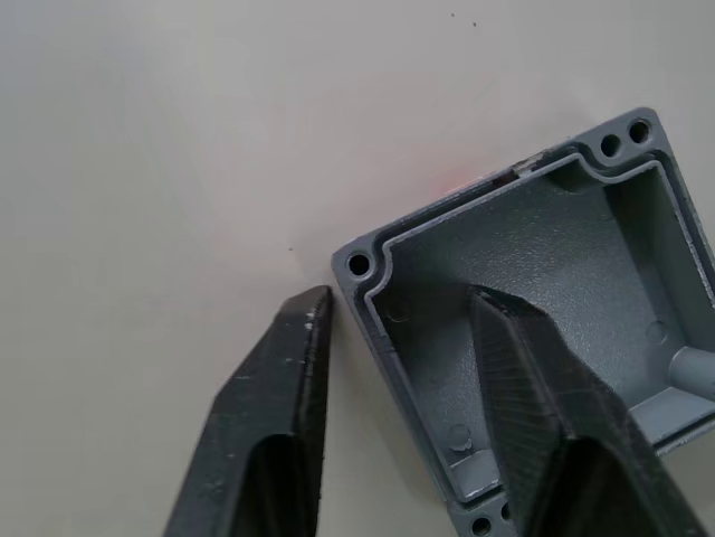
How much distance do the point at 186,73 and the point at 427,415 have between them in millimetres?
94

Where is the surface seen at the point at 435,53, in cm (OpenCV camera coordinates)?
(1.8, -5.0, 10.3)

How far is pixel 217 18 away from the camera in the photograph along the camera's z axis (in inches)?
3.86

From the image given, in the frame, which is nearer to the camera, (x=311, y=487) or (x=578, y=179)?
(x=311, y=487)

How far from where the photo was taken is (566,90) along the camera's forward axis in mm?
106

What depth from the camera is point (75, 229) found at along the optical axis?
0.097 meters

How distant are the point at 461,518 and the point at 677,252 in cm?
7.4

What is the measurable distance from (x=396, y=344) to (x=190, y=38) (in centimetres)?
8.2

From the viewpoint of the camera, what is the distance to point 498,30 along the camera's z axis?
10.4 centimetres

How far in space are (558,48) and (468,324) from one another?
0.070 m

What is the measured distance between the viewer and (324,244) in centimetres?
10.1

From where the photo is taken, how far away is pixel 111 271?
98 millimetres

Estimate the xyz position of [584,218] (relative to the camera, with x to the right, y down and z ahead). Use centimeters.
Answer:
(5.2, -1.1, 10.1)

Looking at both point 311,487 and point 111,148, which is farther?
point 111,148

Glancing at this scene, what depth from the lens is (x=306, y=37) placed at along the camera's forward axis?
10.0 cm

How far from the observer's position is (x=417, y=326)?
9.9cm

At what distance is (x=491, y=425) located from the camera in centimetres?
8.1

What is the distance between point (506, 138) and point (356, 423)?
7.5 cm

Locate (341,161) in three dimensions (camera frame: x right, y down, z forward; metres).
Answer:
(-0.004, -0.024, 0.101)

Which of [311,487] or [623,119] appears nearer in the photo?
[311,487]

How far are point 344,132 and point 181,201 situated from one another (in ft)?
0.131
